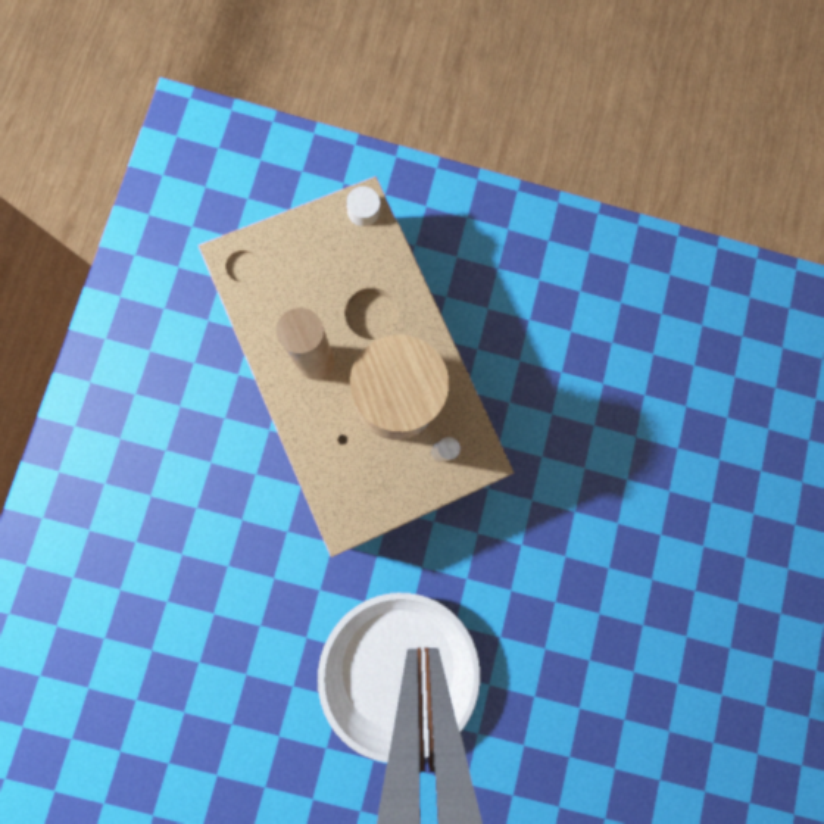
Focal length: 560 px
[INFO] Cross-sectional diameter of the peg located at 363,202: 1.6 cm
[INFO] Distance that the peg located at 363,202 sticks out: 1.0 cm
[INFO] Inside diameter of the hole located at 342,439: 0.6 cm
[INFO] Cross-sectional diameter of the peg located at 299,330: 1.9 cm
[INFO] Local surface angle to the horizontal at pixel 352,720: 51°
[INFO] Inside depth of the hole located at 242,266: 0.3 cm
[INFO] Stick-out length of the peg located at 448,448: 3.2 cm
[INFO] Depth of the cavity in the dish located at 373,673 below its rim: 1.2 cm
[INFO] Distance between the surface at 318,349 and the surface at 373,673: 18.8 cm
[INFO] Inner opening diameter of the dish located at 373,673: 8.0 cm
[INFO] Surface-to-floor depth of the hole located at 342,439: 0.8 cm
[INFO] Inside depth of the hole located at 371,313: 0.9 cm
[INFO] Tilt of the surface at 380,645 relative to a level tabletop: 0°
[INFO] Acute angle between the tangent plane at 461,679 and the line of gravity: 39°
